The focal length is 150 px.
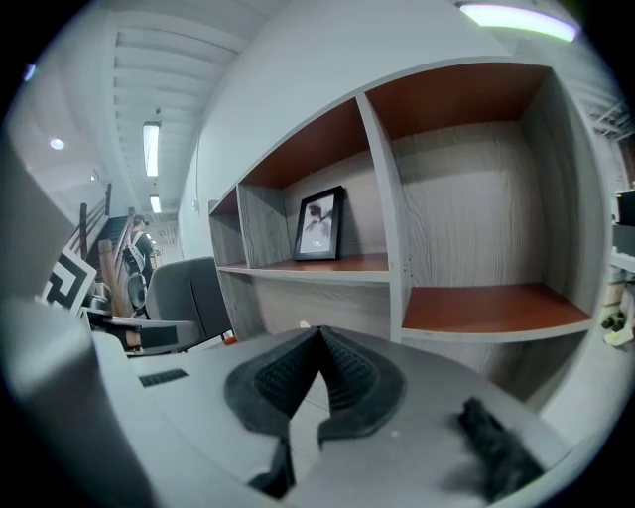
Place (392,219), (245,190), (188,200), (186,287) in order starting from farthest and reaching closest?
(188,200)
(186,287)
(245,190)
(392,219)

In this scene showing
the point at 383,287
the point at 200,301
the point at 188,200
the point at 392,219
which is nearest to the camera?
the point at 392,219

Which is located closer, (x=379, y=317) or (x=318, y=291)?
(x=379, y=317)

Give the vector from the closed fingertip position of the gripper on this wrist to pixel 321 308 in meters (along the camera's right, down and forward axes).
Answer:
(0.010, 0.093, 0.283)

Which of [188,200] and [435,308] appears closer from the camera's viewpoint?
[435,308]

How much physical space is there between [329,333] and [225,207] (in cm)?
54.2

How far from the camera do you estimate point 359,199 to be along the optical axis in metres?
0.28

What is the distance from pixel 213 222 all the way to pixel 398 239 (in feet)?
2.08

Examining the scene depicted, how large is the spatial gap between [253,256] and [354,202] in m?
0.25

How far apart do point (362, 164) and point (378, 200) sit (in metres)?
0.08

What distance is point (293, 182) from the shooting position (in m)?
0.37

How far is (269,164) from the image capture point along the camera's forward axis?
25.8 cm

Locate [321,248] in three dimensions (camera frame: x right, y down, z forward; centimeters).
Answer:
(0.2, -1.0, 28.4)

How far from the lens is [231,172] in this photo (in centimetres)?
60.9

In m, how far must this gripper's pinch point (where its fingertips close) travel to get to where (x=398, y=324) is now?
0.10

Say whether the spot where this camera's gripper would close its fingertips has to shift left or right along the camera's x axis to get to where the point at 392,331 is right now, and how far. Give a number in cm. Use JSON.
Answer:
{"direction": "right", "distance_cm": 8.7}

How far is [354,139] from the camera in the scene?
213mm

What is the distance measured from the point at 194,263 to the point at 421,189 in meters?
0.79

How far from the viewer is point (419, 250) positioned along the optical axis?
9.02 inches

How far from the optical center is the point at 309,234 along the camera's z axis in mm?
316

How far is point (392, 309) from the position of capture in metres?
0.14

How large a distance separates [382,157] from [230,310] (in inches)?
26.98

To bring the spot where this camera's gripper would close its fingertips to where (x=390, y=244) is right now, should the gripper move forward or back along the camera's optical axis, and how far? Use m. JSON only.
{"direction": "forward", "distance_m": 0.030}

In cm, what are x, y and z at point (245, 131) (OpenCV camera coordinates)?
(-32.7, -53.4, 50.2)

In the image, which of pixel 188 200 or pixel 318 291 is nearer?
pixel 318 291

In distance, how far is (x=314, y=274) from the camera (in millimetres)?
203

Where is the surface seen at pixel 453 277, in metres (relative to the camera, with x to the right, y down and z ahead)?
(0.221, 0.039, 0.198)
